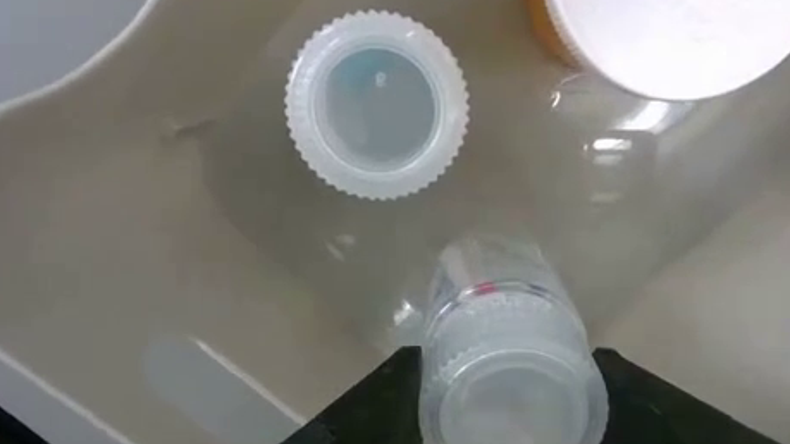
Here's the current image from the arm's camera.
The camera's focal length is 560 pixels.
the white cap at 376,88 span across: 3 centimeters
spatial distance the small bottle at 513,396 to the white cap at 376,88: 6 centimeters
